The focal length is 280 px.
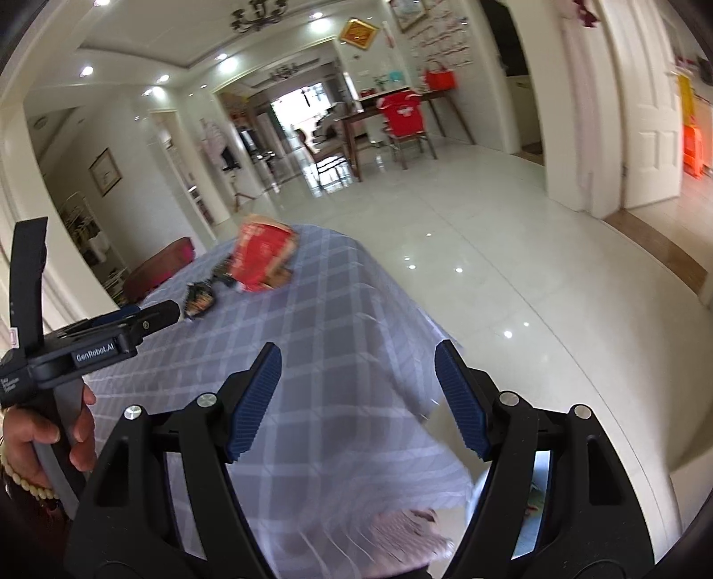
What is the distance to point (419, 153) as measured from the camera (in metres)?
3.072

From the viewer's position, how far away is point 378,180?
8.963 feet

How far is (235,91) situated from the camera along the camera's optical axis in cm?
379.7

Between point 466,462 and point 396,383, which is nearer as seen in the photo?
point 396,383

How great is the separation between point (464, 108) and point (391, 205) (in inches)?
66.00

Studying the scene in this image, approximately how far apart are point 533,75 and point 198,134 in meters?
4.413

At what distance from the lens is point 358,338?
0.202 m

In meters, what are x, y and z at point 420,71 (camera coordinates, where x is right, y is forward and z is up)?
(0.823, 2.926, 2.754)

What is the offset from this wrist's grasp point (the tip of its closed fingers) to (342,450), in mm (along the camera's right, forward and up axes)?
(-12, 16, -73)

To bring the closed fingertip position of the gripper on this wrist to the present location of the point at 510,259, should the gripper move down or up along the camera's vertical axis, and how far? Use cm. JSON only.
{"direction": "up", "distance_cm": 10.7}

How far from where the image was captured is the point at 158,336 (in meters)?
0.316

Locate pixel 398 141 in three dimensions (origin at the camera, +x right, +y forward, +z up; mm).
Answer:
(406, 2632, 1386)

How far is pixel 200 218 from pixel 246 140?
6.298 ft

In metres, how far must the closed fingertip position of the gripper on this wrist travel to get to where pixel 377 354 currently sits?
0.067

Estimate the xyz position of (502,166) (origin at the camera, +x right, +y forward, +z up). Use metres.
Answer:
(1.265, 2.065, 0.954)

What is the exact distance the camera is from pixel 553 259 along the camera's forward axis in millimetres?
1059

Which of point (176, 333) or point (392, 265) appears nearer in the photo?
point (176, 333)

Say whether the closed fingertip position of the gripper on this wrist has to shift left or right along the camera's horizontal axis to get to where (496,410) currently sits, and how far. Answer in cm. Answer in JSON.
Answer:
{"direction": "right", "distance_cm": 4.0}

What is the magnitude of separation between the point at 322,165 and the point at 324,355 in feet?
11.009

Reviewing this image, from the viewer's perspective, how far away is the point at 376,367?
18.3 centimetres

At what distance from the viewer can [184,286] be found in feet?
1.378

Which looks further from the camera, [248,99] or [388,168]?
[248,99]

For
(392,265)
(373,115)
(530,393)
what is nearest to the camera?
(530,393)

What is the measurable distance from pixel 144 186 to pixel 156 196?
216 millimetres

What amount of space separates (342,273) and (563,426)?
0.237m

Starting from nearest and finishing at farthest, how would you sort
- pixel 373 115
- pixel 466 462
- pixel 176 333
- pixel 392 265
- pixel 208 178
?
pixel 176 333, pixel 466 462, pixel 392 265, pixel 373 115, pixel 208 178

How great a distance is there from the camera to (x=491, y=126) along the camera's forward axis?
7.383ft
